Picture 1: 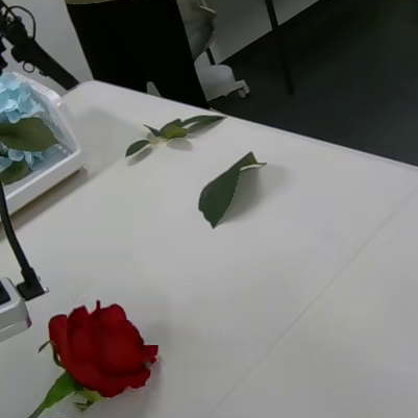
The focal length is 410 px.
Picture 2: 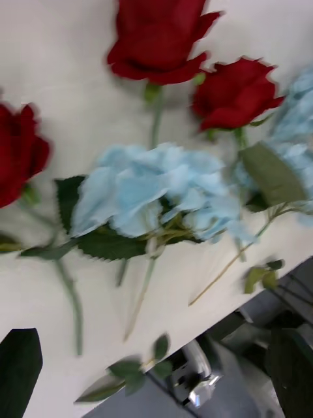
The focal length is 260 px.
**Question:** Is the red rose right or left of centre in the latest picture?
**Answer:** right

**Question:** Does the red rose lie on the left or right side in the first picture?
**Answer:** left

